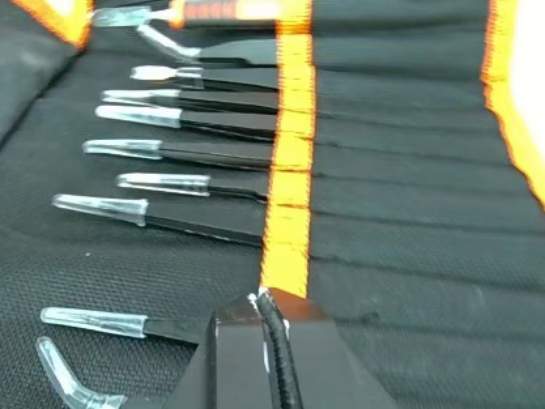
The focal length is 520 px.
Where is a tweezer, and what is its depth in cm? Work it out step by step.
Position in the image: (250, 156)
Edge pixels: (85, 142), (270, 157)
Size in the image = √((270 − 85)² + (157 − 142)²) = 186 px
Actual size ≈ 5.8 cm
Distance from the camera = focal length × actual size / size in the image = 520 × 5.8 / 186 = 16.2 cm
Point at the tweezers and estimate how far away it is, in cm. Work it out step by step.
Position in the image: (243, 224)
Edge pixels: (61, 208), (263, 226)
Size in the image = √((263 − 61)² + (226 − 208)²) = 203 px
Actual size ≈ 5.5 cm
Distance from the camera = focal length × actual size / size in the image = 520 × 5.5 / 203 = 14.1 cm
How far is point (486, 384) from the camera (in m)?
0.103
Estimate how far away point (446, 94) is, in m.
0.173
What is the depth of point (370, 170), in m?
0.149
